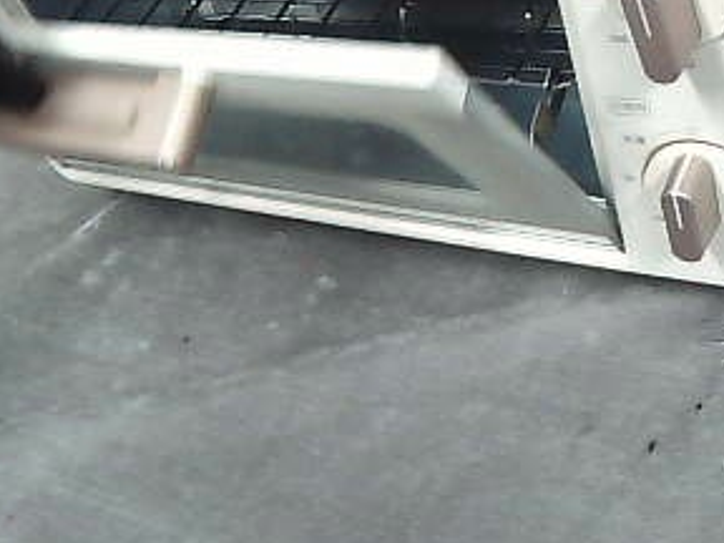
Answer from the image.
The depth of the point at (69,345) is fifty-three centimetres.
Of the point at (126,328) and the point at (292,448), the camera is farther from the point at (126,328).
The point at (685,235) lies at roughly thirty-six centimetres from the camera.
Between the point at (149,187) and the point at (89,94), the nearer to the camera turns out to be the point at (89,94).
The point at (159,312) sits fifty-two centimetres from the camera.
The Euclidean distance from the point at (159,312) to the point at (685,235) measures twenty-five centimetres.
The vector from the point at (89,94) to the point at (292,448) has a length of sixteen centimetres.
